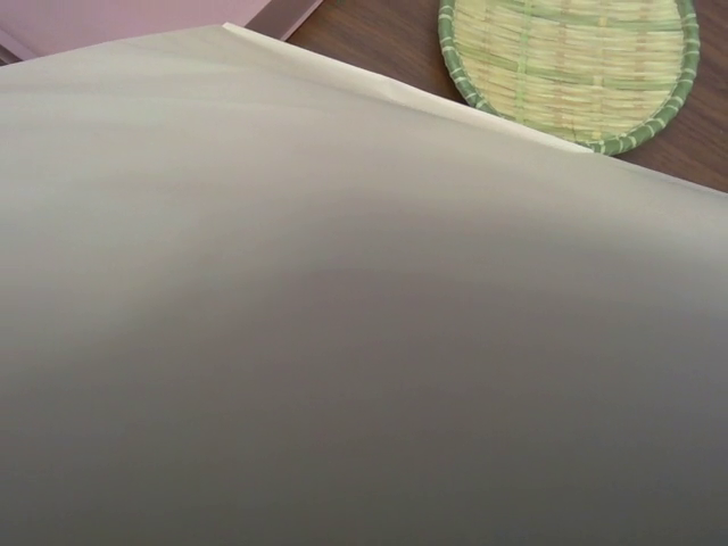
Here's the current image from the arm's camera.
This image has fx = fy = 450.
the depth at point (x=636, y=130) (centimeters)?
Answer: About 29 centimeters.
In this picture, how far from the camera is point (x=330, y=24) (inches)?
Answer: The camera is 12 inches from point (x=330, y=24).
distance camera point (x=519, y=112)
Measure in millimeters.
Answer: Point (x=519, y=112) sits about 296 millimeters away.
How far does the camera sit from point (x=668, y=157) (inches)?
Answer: I'd say 12 inches.
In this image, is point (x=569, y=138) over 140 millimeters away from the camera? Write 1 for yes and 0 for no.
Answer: 1
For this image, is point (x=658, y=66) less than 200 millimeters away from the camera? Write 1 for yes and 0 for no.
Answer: 0
